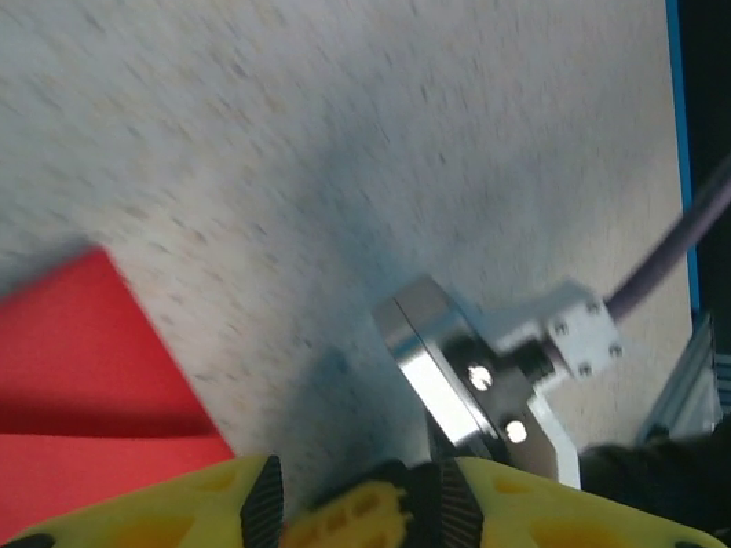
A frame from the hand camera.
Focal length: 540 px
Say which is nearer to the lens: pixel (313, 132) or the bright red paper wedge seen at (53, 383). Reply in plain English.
When pixel (313, 132) and the bright red paper wedge seen at (53, 383) are compared by distance to the camera, the closer is the bright red paper wedge seen at (53, 383).
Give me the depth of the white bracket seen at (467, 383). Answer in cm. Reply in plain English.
Relative to the camera, the white bracket seen at (467, 383) sits at a depth of 14.2 cm.
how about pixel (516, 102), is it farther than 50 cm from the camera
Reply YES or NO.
NO
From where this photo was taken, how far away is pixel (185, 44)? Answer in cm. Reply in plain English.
From where the picture was taken, pixel (185, 44) is about 16.2 cm away.
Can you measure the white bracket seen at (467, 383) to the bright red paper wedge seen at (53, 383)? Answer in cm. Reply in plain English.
Taking depth into account, the white bracket seen at (467, 383) and the bright red paper wedge seen at (53, 383) are 10.8 cm apart.
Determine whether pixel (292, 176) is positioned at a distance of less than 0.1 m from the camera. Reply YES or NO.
NO
